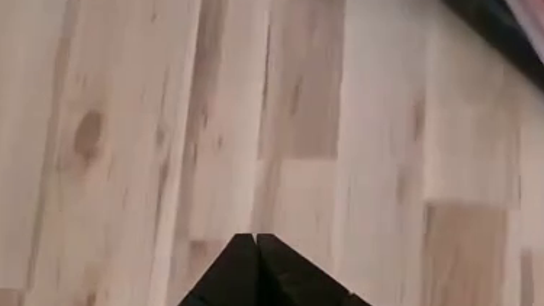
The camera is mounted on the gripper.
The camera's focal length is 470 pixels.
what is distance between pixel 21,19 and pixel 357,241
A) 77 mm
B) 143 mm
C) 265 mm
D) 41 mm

C

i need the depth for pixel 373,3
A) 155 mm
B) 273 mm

B

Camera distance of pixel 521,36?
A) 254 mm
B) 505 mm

A

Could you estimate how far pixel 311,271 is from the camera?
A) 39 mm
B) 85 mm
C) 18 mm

B

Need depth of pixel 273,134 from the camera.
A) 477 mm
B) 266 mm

B

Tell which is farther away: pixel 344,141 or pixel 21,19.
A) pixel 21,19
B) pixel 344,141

A

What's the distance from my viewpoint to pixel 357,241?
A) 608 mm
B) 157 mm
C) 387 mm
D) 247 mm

D

